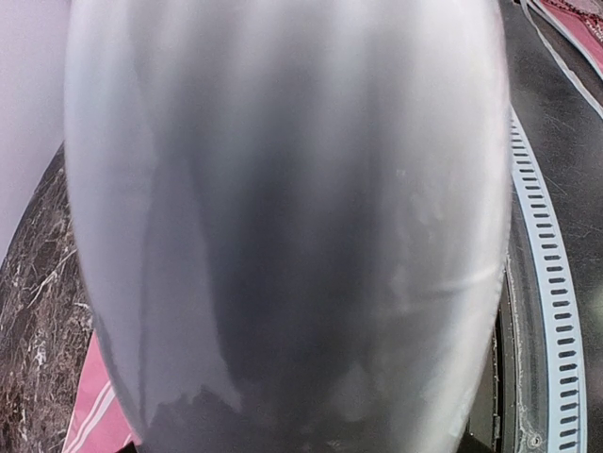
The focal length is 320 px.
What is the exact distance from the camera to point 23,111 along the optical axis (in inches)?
19.36

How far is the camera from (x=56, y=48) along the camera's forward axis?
1.787 feet

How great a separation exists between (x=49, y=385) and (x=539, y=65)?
80.0cm

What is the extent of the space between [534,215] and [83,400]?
0.481m

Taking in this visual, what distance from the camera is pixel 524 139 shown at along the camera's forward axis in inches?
11.45

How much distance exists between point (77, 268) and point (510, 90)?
62.2 cm

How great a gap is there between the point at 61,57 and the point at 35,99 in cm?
13.9

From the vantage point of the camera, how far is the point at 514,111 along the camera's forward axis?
0.313 meters

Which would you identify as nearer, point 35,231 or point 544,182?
point 544,182

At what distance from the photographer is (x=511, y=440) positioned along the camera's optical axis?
0.544 feet

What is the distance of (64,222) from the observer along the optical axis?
16.74 inches

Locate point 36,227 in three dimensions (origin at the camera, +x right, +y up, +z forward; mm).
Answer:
(-455, 0, 446)

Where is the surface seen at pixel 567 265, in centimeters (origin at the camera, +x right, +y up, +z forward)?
(24.6, -3.4, 21.6)

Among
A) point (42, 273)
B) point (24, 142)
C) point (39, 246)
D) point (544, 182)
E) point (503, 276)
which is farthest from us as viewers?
point (24, 142)

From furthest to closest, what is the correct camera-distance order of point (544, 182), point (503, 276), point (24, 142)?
point (24, 142)
point (544, 182)
point (503, 276)

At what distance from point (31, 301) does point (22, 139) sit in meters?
0.373

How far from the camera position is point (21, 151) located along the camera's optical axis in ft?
1.633

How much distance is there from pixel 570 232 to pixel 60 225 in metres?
0.665

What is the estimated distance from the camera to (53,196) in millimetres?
475

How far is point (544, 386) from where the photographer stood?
0.177 meters

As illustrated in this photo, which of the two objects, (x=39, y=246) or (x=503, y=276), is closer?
(x=503, y=276)

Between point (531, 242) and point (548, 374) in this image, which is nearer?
point (548, 374)

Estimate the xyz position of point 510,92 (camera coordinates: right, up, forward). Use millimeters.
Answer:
(283, 177, 330)
